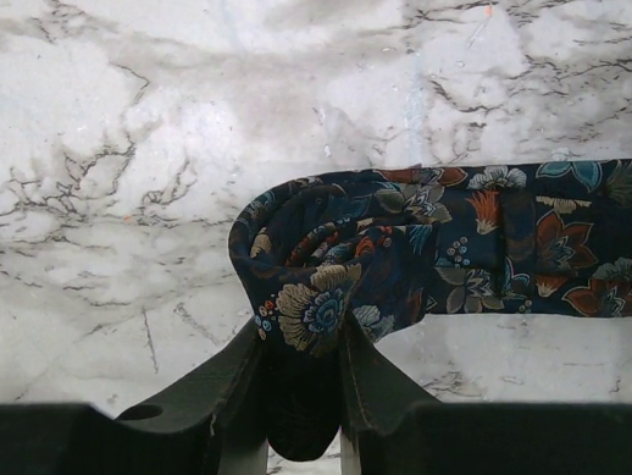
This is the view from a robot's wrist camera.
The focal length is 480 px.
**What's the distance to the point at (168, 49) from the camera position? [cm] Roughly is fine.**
20 cm

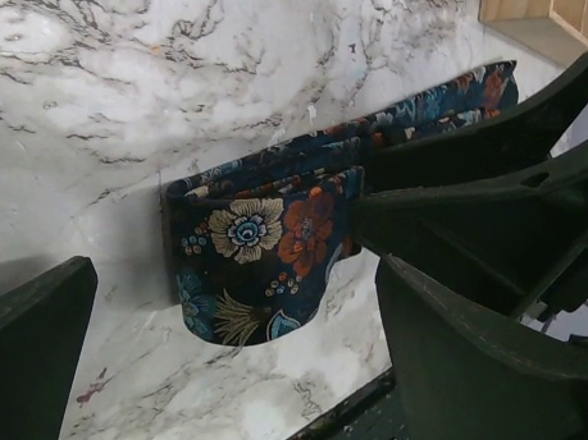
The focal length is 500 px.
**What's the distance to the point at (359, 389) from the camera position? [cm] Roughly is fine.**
34 cm

